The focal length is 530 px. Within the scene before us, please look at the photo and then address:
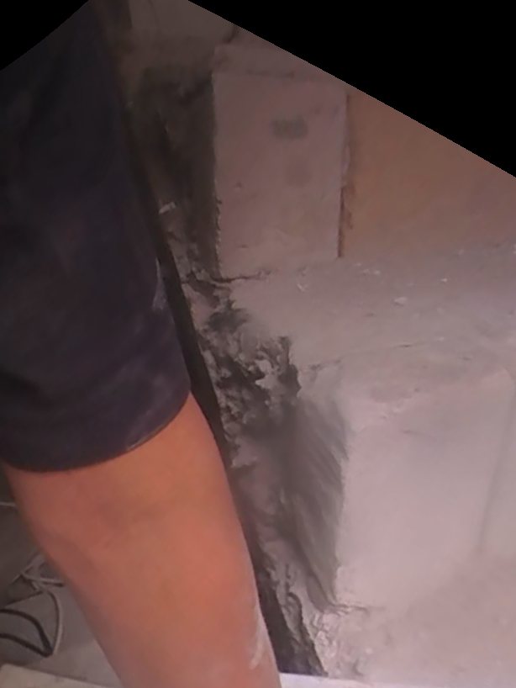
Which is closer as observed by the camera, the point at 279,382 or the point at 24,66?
the point at 24,66

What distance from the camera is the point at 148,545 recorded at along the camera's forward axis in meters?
0.21

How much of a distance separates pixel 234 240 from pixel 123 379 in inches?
15.60

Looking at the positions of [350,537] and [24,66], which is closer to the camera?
[24,66]

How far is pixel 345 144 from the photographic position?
59.1cm

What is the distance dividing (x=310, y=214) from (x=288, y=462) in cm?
28.5

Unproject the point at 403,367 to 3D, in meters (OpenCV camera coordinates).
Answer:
(0.111, 0.018, 0.407)

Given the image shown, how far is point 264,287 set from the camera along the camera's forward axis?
55.2 cm

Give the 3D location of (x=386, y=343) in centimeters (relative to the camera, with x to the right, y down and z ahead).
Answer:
(10.5, 0.0, 43.6)

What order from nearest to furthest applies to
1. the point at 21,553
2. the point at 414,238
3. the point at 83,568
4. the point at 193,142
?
the point at 83,568 < the point at 193,142 < the point at 414,238 < the point at 21,553

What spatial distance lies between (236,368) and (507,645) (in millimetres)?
342

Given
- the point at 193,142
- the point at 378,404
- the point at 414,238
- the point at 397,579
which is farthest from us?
the point at 414,238

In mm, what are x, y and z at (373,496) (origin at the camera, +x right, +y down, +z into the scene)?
(83, 110, 386)

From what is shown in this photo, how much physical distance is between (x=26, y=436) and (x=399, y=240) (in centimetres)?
67.8

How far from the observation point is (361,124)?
0.67m

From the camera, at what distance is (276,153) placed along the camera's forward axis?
0.56 metres

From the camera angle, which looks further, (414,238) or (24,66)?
(414,238)

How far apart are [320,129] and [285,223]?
0.10 meters

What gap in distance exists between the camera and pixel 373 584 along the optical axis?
427 mm

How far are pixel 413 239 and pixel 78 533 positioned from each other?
621 millimetres

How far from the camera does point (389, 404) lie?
35.5 cm

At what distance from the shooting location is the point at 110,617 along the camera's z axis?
0.717 feet

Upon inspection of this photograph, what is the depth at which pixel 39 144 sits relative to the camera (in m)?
0.18
